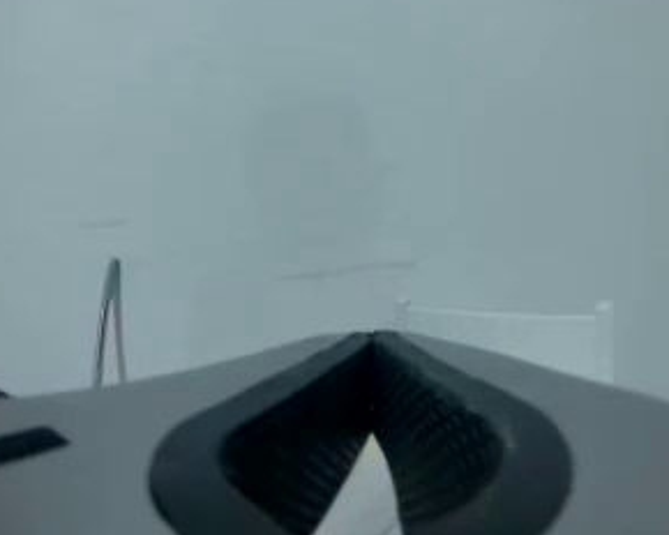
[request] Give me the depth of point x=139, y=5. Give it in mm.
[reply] Somewhere near 641 mm.
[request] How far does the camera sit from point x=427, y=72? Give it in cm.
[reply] Roughly 61.9 cm from the viewpoint.
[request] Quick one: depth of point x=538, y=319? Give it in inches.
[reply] Around 19.4 in.
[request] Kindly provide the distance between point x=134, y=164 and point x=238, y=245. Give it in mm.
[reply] Around 307 mm.
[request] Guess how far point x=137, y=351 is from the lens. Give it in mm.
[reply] It's roughly 820 mm from the lens.
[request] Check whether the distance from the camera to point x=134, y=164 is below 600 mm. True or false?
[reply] False.
